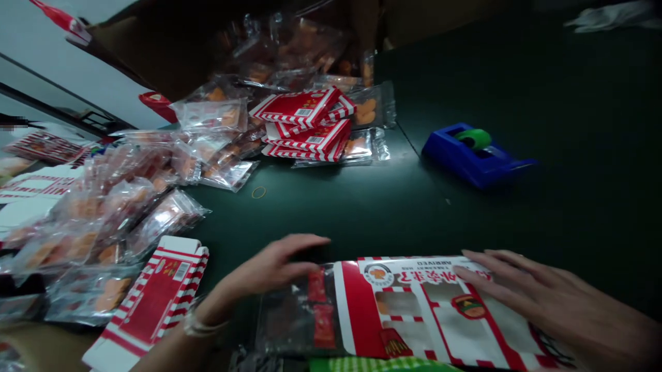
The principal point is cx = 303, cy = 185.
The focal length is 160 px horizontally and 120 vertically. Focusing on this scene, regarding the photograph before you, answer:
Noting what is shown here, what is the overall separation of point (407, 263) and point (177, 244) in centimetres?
48.2

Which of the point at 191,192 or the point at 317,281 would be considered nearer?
the point at 317,281

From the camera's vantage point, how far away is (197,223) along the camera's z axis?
45.1cm

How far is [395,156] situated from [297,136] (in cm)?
24.7

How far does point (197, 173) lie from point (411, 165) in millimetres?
601

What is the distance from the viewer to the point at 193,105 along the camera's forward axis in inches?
20.54

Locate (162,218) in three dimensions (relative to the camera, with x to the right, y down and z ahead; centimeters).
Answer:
(-40.8, 12.8, 47.0)

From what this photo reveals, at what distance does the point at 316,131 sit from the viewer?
403 mm

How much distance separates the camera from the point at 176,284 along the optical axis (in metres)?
0.336

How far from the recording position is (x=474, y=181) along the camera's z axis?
28.5cm

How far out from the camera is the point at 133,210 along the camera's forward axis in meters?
0.479

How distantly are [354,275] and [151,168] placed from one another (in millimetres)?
809

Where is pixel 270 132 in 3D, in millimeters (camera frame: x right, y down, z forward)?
(-93, -196, 458)

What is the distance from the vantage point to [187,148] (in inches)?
22.16

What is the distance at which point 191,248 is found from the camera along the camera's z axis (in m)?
0.377

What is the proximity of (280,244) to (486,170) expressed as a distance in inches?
14.15

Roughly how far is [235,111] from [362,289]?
2.014ft

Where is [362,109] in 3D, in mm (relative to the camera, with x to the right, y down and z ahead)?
(161, -274, 446)

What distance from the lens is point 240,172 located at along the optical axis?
1.632ft
